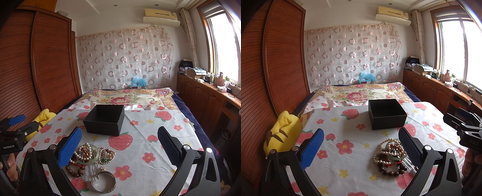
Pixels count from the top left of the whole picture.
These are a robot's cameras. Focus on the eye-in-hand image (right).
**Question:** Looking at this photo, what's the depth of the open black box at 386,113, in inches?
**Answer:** 15.8 in

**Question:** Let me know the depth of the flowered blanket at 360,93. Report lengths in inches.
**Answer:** 51.9 in

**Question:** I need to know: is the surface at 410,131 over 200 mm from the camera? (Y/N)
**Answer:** Y

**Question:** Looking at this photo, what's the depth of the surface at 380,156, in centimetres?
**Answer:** 22.2 cm

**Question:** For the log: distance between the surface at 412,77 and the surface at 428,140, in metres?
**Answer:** 1.961 m

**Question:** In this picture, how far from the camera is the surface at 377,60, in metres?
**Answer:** 2.030 m

